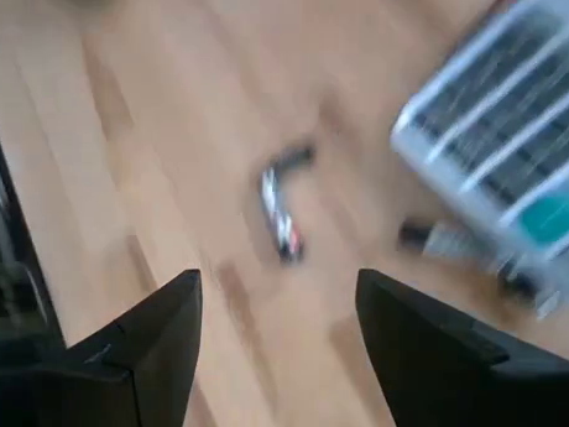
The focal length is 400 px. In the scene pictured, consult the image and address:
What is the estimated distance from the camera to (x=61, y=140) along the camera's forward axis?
30.7 cm

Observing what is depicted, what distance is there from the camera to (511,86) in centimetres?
18.4

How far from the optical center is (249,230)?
0.243 metres

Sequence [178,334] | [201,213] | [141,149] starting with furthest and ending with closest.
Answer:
[141,149], [201,213], [178,334]

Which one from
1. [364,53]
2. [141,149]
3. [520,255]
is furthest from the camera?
[141,149]

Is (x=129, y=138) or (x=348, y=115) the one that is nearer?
(x=348, y=115)

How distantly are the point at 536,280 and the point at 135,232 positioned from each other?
229 mm

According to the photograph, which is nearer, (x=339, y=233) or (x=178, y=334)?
(x=178, y=334)

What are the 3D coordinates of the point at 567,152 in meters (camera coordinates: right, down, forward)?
(0.115, -0.025, 0.175)

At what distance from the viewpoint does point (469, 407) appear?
64 mm

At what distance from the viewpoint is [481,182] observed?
184 mm

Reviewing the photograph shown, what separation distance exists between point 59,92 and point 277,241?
0.751 ft

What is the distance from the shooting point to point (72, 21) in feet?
1.051

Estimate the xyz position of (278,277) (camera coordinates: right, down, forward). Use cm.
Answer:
(-0.4, 3.7, 23.3)

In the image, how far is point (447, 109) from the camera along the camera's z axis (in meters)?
0.193

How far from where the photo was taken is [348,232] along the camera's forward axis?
224mm

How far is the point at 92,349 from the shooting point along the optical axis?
0.060 meters

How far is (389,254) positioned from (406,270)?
0.012 m

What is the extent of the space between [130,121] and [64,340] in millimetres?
168

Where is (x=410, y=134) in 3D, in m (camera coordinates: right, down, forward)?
(0.059, -0.038, 0.199)

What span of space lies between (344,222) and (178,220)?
10.8cm

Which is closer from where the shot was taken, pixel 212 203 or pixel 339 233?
pixel 339 233

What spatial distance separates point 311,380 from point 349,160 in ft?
0.403
